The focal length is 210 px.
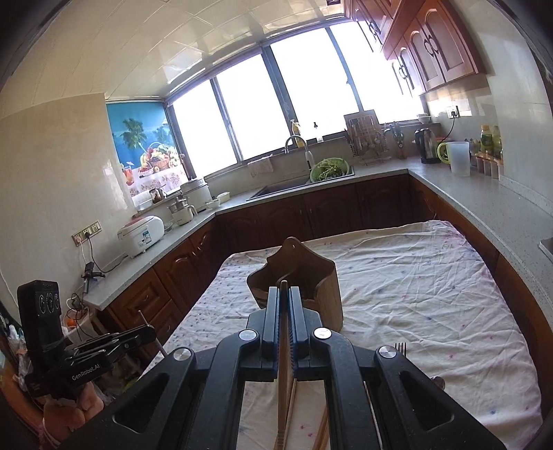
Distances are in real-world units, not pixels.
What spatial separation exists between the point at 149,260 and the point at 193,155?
168.1cm

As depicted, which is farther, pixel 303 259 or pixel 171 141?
pixel 171 141

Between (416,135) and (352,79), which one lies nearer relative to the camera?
(416,135)

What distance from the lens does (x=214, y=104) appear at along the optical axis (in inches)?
75.66

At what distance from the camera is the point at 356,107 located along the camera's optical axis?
159.1cm

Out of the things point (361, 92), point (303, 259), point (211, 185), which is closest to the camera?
point (303, 259)

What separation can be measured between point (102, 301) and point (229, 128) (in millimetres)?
1975

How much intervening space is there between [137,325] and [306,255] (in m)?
1.032

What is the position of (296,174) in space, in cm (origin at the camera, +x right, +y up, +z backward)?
(13.3, 55.9, -183.6)

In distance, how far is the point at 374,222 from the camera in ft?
4.271

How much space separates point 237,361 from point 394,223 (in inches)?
55.95

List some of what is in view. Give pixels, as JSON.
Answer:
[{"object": "flat wooden utensil", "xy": [285, 381]}]

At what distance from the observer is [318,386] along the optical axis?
271mm

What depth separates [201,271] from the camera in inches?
54.96

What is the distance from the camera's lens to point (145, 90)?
4.973 ft

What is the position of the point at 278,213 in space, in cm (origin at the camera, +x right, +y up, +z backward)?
(-2.1, 16.7, -147.2)

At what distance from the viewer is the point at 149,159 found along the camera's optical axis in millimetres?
1765

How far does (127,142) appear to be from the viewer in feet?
4.892
